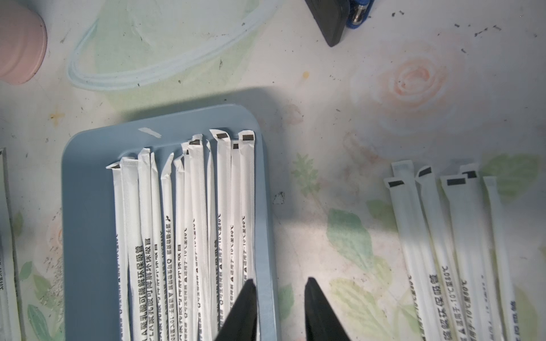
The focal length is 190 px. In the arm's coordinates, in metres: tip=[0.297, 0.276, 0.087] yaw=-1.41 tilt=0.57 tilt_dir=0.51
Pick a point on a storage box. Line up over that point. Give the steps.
Storage box: pixel (88, 206)
Going straight down, the gripper lands at: (294, 244)
Offset right in the image ≈ -0.194 m
Offset up in the image ≈ 0.027 m
Image right, in the arm's axes = (cos(yaw), sin(yaw)) = (cos(-1.41), sin(-1.41)) = (0.160, -0.987)
Image up, in the arm's axes = (-sin(yaw), cos(yaw)) = (0.987, 0.160)
Move = offset right × image right + offset up × image up = -0.194 × (0.160, -0.987) + 0.027 × (0.987, 0.160) = (-0.004, 0.196) m
Goal = tip + move = (0.297, 0.276) + (-0.004, 0.196) = (0.293, 0.472) m
Distance to move = √((-0.004)² + 0.196²) = 0.196 m
Already lined up (within 0.02 m)? 0.196 ≥ 0.02, so no
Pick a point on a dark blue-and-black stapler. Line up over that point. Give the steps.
Dark blue-and-black stapler: pixel (337, 18)
Going straight down, the gripper lands at: (294, 244)
Offset right in the image ≈ 0.036 m
Offset up in the image ≈ 0.164 m
Image right, in the arm's axes = (cos(yaw), sin(yaw)) = (cos(-1.41), sin(-1.41)) = (0.160, -0.987)
Image up, in the arm's axes = (-sin(yaw), cos(yaw)) = (0.987, 0.160)
Move = offset right × image right + offset up × image up = 0.036 × (0.160, -0.987) + 0.164 × (0.987, 0.160) = (0.168, -0.009) m
Goal = tip + move = (0.297, 0.276) + (0.168, -0.009) = (0.465, 0.267) m
Distance to move = √(0.168² + (-0.009)²) = 0.168 m
Already lined up (within 0.02 m)? 0.168 ≥ 0.02, so no
